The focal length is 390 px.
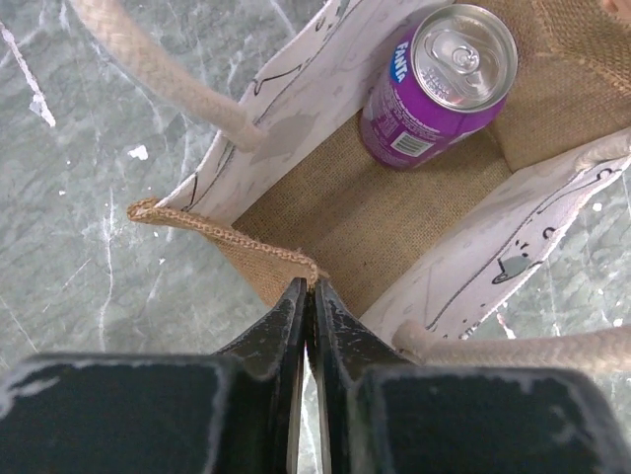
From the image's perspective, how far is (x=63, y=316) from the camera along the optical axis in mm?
279

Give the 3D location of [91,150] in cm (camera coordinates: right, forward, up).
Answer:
(-16.5, 28.4, 6.6)

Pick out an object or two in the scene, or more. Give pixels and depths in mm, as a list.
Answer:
- handles (159, 69): 99 mm
- purple can (439, 83): 187 mm

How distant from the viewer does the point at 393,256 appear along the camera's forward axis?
294 millimetres

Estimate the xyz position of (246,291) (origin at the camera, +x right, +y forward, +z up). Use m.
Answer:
(-0.050, 0.288, -0.039)

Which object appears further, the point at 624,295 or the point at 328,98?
the point at 624,295

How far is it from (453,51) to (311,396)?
0.242 meters

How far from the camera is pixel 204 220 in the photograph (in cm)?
14.2

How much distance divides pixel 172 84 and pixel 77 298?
9.37 inches

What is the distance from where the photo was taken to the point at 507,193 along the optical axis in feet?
0.834

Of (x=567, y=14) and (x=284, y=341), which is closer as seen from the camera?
(x=284, y=341)

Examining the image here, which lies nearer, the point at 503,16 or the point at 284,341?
the point at 284,341

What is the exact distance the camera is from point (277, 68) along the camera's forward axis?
0.153 m

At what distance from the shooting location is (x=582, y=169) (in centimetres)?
17.2

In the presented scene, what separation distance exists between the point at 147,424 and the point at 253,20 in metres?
0.322

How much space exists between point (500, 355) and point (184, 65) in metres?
0.289

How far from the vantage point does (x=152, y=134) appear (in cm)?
28.7

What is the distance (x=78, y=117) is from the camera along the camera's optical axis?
28.4 centimetres
